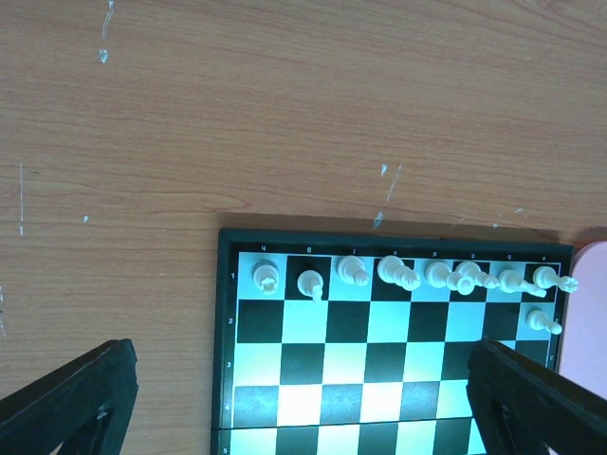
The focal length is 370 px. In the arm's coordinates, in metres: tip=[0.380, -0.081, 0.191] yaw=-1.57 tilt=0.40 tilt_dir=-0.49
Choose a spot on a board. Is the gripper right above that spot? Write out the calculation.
Board: pixel (357, 372)
Spot straight below the gripper: (257, 260)
Error right in the picture ≈ 0.072 m
Error up in the picture ≈ -0.086 m
Picture right, in the arm's axes = (cos(yaw), sin(yaw)) = (cos(-1.57), sin(-1.57)) = (0.001, -1.000)
Picture up, in the arm's axes = (-sin(yaw), cos(yaw)) = (1.000, 0.001)
Move = error right × picture right + error up × picture up = 0.072 × (0.001, -1.000) + (-0.086) × (1.000, 0.001) = (-0.086, -0.072) m
Goal = tip + move = (0.380, -0.081) + (-0.086, -0.072) = (0.294, -0.153) m
Distance to move = √((-0.086)² + (-0.072)²) = 0.112 m
Lined up (within 0.02 m)? 0.112 ≥ 0.02, so no
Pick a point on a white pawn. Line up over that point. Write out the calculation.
White pawn: pixel (393, 270)
Spot straight below the gripper: (257, 260)
Error right in the picture ≈ 0.091 m
Error up in the picture ≈ -0.008 m
Picture right, in the arm's axes = (cos(yaw), sin(yaw)) = (cos(-1.57), sin(-1.57)) = (0.001, -1.000)
Picture up, in the arm's axes = (-sin(yaw), cos(yaw)) = (1.000, 0.001)
Move = error right × picture right + error up × picture up = 0.091 × (0.001, -1.000) + (-0.008) × (1.000, 0.001) = (-0.008, -0.091) m
Goal = tip + move = (0.380, -0.081) + (-0.008, -0.091) = (0.372, -0.172) m
Distance to move = √((-0.008)² + (-0.091)²) = 0.091 m
Lined up before moving (within 0.02 m)? 0.091 ≥ 0.02, so no
